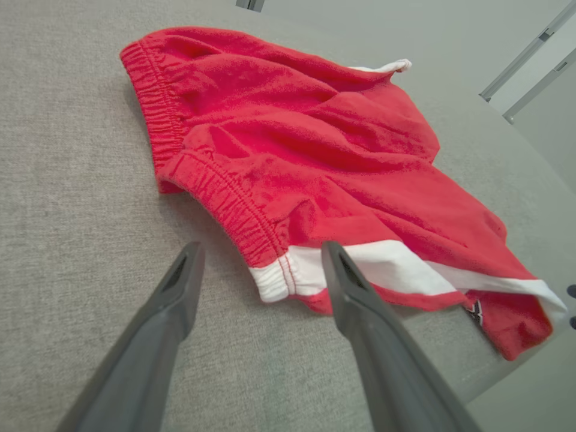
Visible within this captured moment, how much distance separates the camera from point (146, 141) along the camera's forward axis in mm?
174

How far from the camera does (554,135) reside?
43.52 inches

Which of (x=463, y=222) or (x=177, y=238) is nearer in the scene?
(x=177, y=238)

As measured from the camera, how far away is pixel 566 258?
0.34 metres

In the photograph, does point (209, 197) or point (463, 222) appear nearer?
point (209, 197)

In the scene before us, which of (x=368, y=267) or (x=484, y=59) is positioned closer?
(x=368, y=267)

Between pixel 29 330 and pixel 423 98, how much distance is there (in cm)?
49.0

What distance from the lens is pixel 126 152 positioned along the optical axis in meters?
0.16

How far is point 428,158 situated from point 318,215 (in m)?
0.14

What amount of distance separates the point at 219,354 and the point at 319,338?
0.191 ft

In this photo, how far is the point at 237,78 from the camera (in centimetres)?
19.4

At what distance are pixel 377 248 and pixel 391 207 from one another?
0.05m

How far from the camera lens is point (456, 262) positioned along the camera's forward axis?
0.20 m

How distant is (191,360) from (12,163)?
0.427 feet

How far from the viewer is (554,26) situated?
1.02 m

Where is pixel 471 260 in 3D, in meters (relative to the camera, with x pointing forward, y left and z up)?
(0.196, -0.120, -0.030)

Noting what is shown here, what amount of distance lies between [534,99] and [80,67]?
58.12 inches

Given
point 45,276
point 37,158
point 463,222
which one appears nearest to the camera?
point 45,276

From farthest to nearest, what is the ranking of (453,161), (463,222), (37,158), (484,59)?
(484,59) → (453,161) → (463,222) → (37,158)

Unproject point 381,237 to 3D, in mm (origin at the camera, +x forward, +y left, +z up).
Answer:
(165, -52, -12)

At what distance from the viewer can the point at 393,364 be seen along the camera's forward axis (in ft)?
0.20

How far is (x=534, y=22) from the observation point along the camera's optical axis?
99.4 cm

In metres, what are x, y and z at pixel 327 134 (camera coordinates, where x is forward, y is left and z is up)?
(0.195, -0.025, 0.053)
